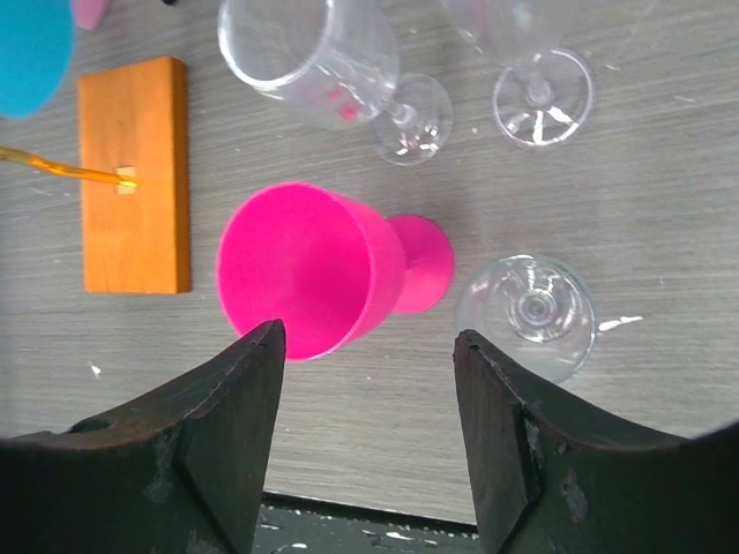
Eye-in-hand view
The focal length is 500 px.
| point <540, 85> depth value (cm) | 33.6 |
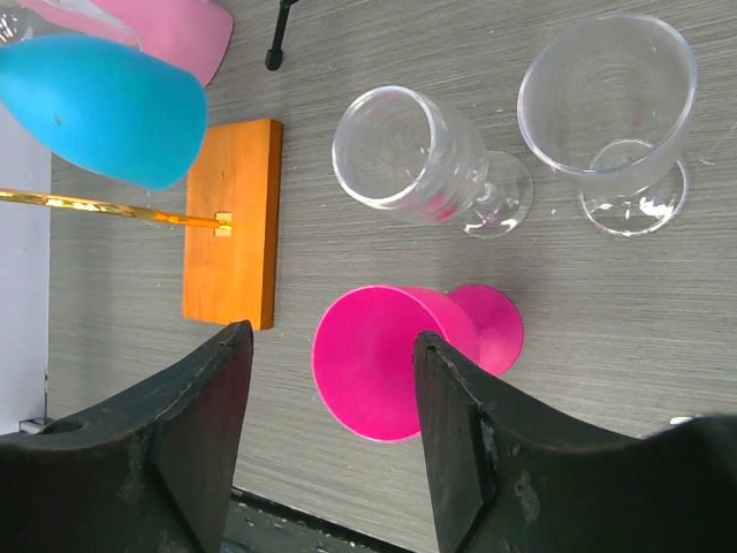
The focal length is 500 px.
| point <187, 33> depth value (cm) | 50.9 |
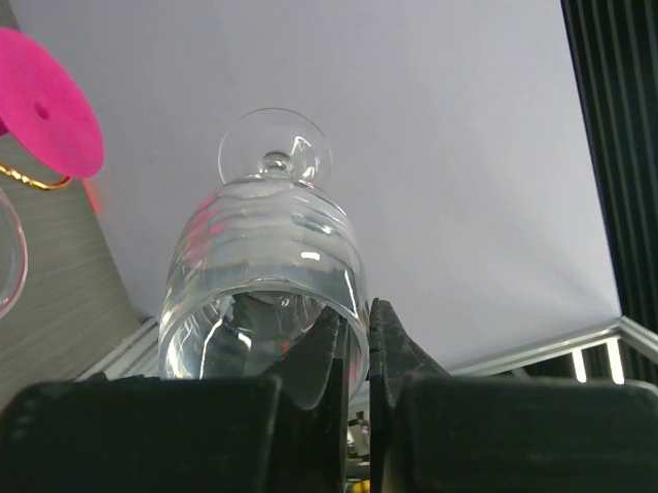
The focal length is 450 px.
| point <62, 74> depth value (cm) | 25.2 |
